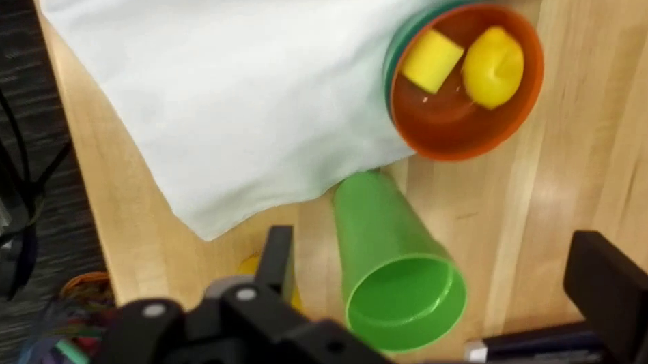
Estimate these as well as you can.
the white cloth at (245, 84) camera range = 41.0 cm
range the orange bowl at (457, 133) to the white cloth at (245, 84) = 18.4 cm
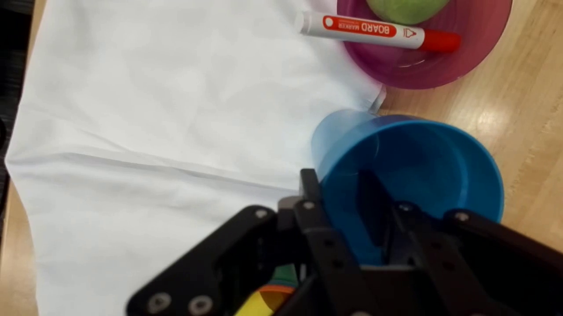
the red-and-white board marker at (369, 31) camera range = 22.5 cm
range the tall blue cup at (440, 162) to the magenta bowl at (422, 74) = 10.0 cm
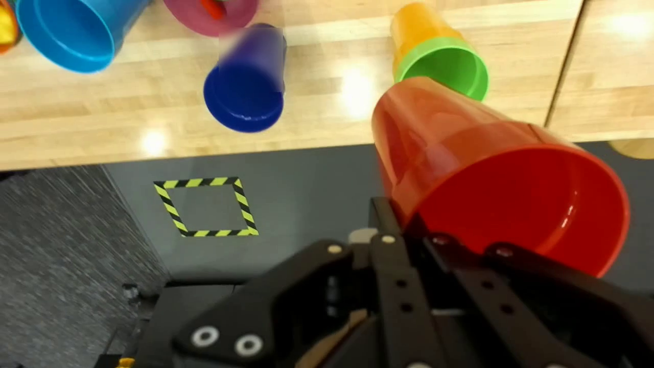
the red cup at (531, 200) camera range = 19.2 cm
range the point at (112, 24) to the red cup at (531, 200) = 40.2 cm
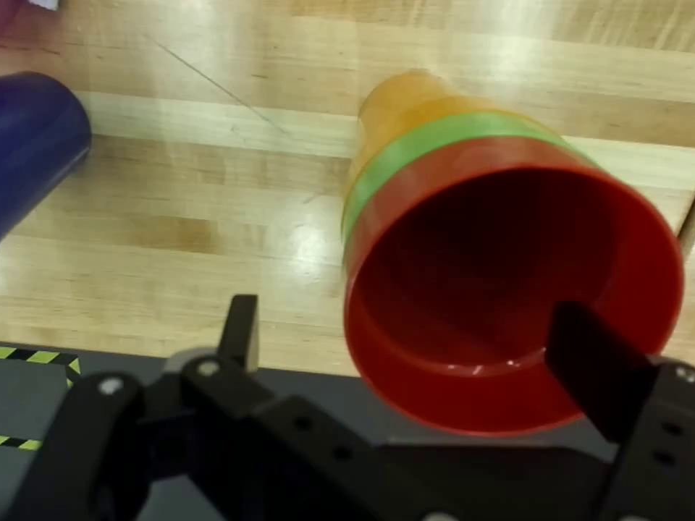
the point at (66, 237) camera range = 35.3 cm
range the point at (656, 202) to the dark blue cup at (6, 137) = 37.0 cm
